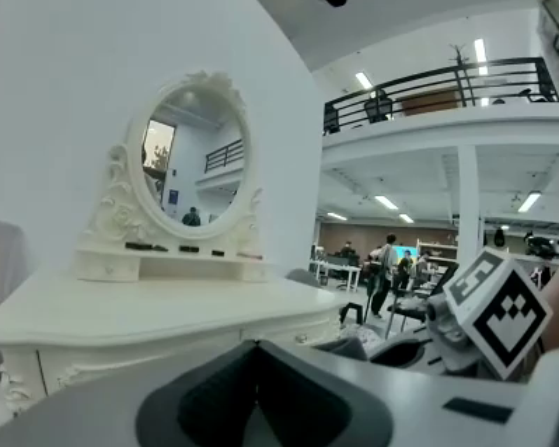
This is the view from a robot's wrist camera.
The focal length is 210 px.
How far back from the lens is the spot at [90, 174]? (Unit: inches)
approx. 19.1 inches
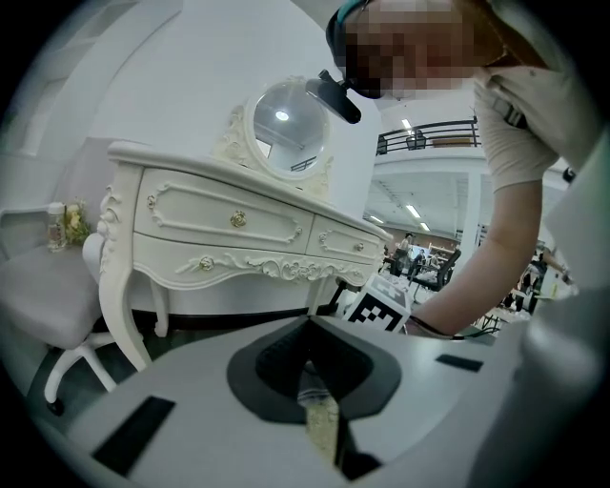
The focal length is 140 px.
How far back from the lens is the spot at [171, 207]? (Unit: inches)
approx. 7.5 inches
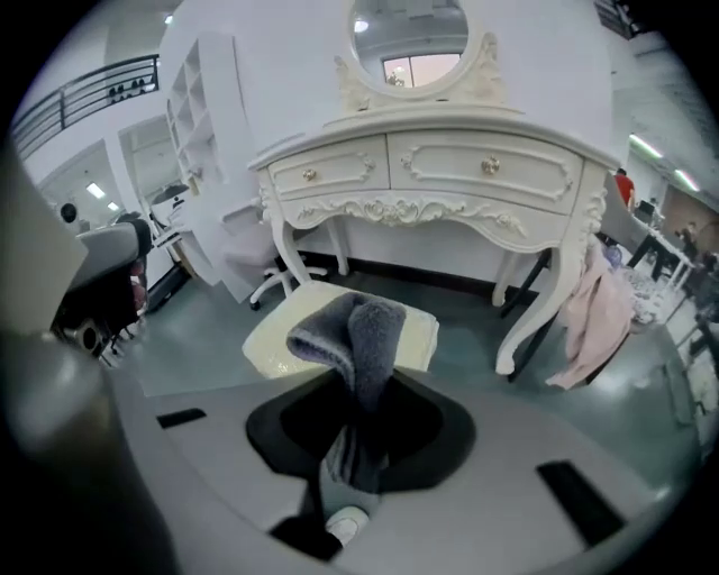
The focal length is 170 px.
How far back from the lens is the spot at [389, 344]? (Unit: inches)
approx. 3.5 inches
